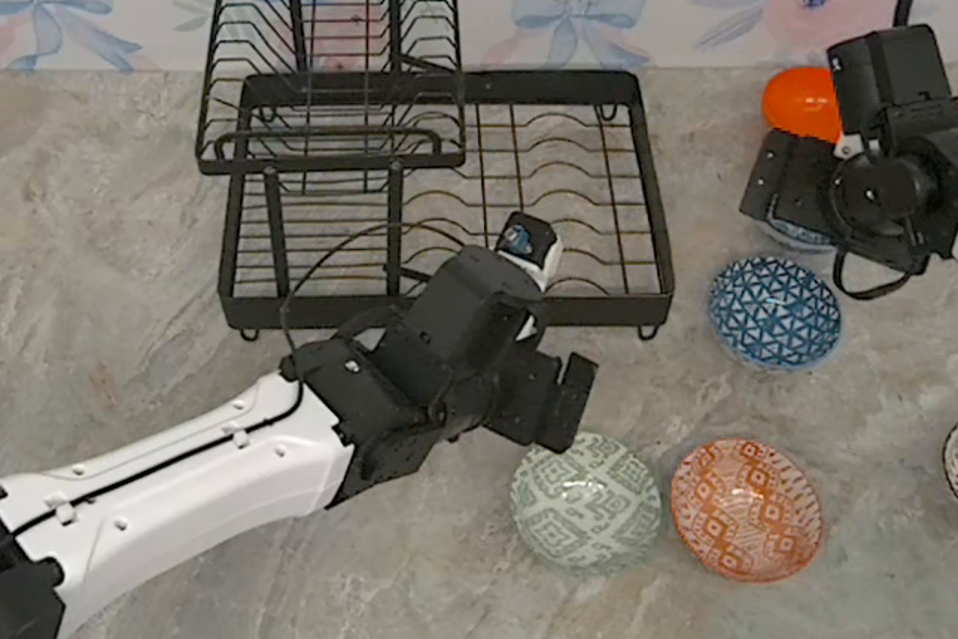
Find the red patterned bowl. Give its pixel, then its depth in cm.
(747, 514), 90.4 cm
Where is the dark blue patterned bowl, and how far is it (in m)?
(772, 315), 1.022 m
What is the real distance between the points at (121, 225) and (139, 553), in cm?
66.0
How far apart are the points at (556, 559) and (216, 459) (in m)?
0.433
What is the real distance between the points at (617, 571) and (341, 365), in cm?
39.0
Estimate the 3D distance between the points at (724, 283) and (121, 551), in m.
0.666
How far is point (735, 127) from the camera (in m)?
1.185
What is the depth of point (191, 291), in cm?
105.6
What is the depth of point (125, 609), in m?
0.870
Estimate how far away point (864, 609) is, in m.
0.873
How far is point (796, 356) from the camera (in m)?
0.988
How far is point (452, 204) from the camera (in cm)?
110.4
